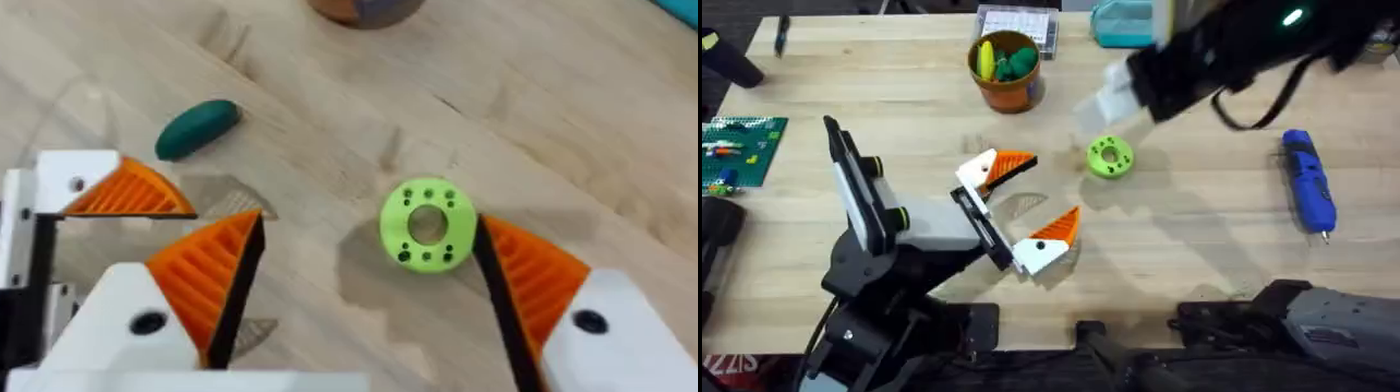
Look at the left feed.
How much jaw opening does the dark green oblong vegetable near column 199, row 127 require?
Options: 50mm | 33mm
33mm
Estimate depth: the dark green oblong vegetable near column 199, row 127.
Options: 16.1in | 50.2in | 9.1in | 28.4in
16.1in
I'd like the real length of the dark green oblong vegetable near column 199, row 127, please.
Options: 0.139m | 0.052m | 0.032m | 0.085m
0.085m
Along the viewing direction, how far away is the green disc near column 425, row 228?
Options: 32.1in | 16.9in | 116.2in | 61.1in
16.9in
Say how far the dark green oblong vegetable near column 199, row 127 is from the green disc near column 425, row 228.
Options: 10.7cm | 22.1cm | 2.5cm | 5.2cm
22.1cm
